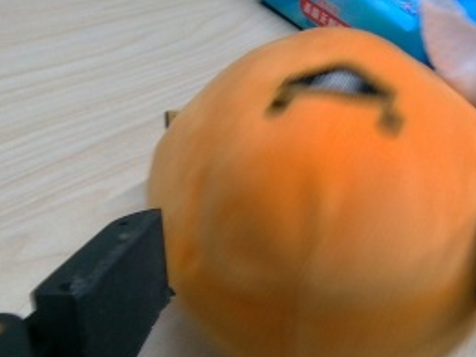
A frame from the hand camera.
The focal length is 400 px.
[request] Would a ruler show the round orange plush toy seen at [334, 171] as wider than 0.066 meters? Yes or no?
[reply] yes
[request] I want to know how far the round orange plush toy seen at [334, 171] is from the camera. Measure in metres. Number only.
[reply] 0.093
